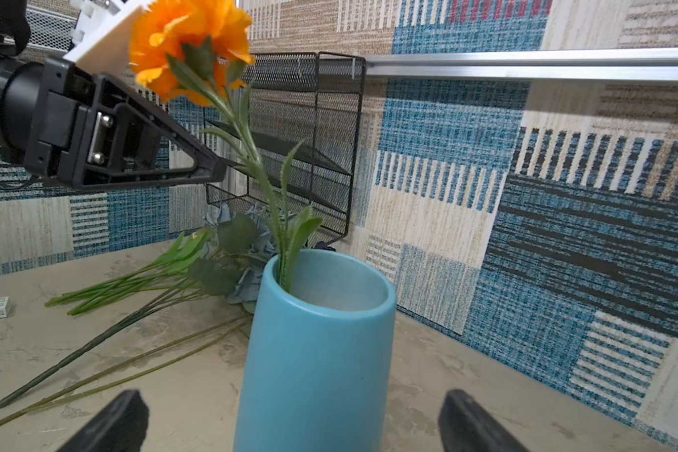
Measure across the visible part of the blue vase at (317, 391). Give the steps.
Actual size ≈ 7.5 cm
Opposite edges: (243, 382), (386, 401)
Size in the image = √((386 − 243)² + (401 − 382)²) = 144 px
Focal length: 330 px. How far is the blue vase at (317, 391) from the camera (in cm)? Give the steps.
Distance from the camera = focal length × actual size / size in the image = 330 × 7.5 / 144 = 17.2 cm
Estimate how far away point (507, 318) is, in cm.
50.9
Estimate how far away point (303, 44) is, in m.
0.690
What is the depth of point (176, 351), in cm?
43.3
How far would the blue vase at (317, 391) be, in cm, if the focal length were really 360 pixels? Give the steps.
Distance from the camera = focal length × actual size / size in the image = 360 × 7.5 / 144 = 18.8 cm
